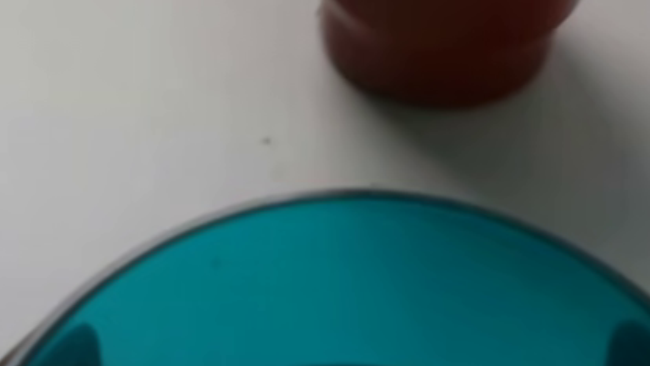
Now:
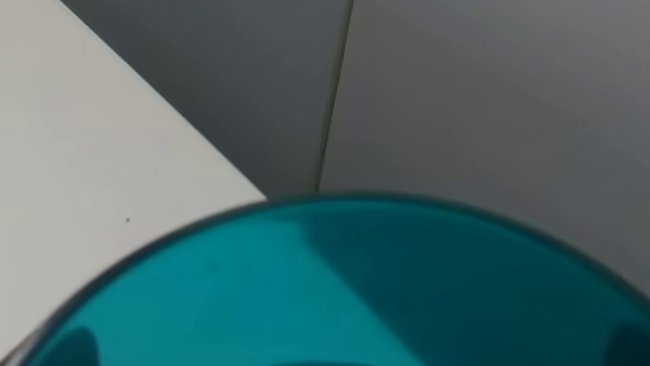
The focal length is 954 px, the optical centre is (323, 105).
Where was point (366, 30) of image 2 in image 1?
out of view
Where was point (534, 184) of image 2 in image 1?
out of view
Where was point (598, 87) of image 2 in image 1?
out of view
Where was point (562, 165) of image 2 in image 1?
out of view
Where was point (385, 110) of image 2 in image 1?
out of view
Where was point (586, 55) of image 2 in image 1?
out of view
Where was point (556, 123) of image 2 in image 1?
out of view
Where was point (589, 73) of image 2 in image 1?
out of view
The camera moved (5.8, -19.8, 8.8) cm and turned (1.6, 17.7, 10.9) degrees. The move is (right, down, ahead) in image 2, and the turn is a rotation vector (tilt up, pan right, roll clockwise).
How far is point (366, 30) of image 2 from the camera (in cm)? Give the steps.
In image 1: out of view, so can't triangulate
Estimated depth ≈ 46.2 cm
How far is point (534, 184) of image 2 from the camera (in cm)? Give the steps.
In image 1: out of view, so can't triangulate
Estimated depth ≈ 42.8 cm
